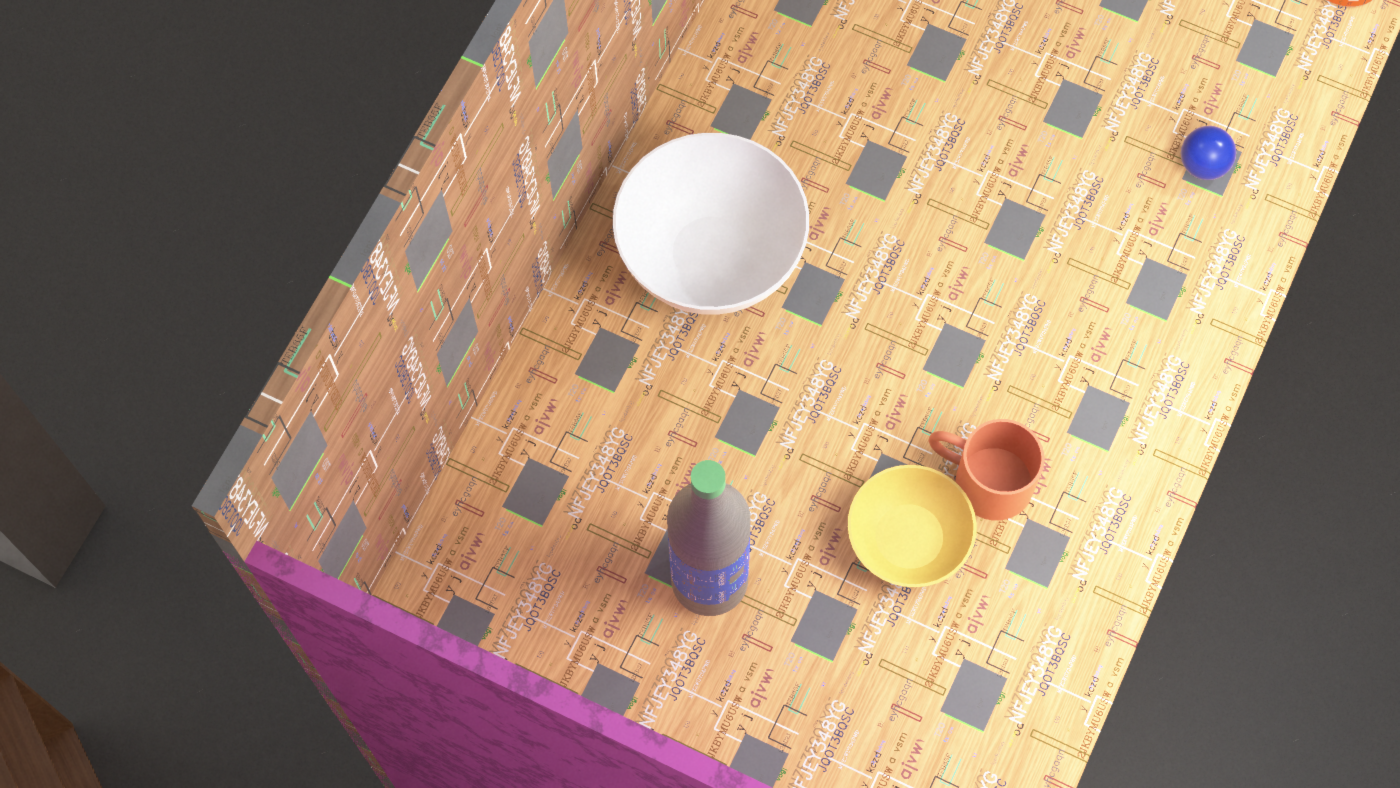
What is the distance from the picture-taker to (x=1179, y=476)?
2.213 metres

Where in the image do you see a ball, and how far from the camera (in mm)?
(1208,152), 2288 mm

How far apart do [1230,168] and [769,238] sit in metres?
0.486

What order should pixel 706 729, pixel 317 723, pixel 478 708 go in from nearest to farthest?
pixel 478 708
pixel 706 729
pixel 317 723

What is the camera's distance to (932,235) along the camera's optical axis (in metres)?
2.314

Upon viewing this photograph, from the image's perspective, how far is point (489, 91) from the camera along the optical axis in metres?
1.867

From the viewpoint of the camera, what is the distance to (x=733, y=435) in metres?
2.234

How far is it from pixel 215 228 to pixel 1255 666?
5.354 feet

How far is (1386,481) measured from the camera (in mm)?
3141

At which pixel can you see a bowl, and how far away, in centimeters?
(711, 223), 231.7 centimeters

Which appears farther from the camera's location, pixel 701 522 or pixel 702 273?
pixel 702 273

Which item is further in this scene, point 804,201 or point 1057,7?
point 1057,7

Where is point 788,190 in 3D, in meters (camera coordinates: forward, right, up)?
(2.273, 0.091, 0.209)

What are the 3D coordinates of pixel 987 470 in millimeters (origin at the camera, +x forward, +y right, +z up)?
(2213, 287, -76)

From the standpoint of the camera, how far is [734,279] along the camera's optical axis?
2.293 m

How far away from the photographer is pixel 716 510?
6.366 feet

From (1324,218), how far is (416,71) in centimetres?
138.8

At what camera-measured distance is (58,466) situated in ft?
9.646

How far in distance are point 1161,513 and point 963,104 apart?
0.494 m
